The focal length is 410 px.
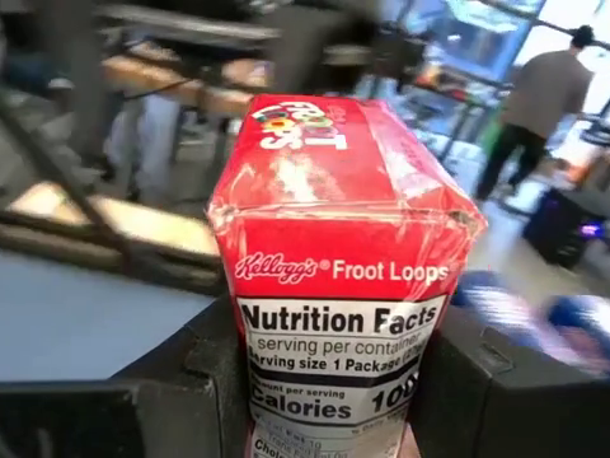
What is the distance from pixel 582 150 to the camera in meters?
4.302

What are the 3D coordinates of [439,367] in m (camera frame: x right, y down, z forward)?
(0.024, 0.025, 0.075)

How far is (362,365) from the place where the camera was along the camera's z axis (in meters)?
0.073

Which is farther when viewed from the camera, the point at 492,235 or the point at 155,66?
the point at 492,235

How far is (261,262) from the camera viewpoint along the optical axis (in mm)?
67

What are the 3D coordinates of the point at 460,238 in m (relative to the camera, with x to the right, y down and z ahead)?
(0.025, 0.002, 0.068)

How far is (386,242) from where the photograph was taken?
66mm

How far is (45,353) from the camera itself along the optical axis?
0.437 m

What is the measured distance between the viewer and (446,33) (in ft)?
13.198

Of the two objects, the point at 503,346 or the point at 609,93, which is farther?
the point at 609,93

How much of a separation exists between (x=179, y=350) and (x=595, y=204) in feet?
12.911

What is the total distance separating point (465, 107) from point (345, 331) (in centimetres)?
491.7

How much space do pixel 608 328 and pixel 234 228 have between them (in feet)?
0.892

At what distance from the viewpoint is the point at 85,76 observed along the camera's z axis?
16.6 cm

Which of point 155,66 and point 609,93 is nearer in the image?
point 155,66

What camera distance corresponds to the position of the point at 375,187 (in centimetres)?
7.1

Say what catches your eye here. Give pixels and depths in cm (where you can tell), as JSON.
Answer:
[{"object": "nutrition panel", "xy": [341, 332], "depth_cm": 7.1}, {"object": "person", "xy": [543, 88]}]

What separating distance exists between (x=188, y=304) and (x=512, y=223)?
3749 mm
